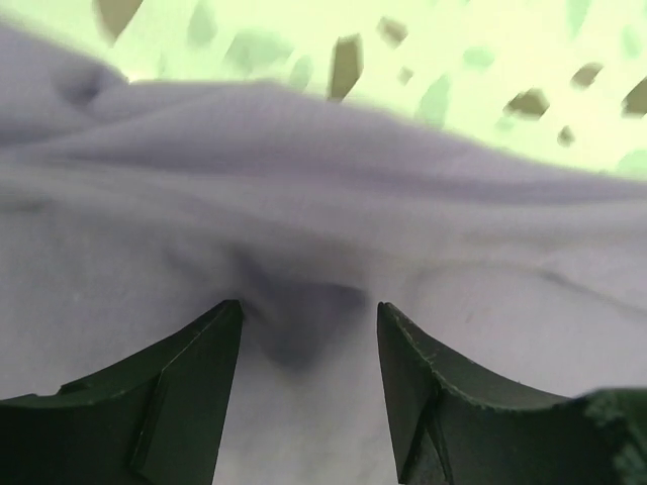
Before grasping the cloth at (158, 201), does the gripper need to go left? Answer: yes
Tell me the distance from the viewpoint to the cloth at (158, 201). Give it in centimeters. Roughly is fine. Digits only. Answer: 13
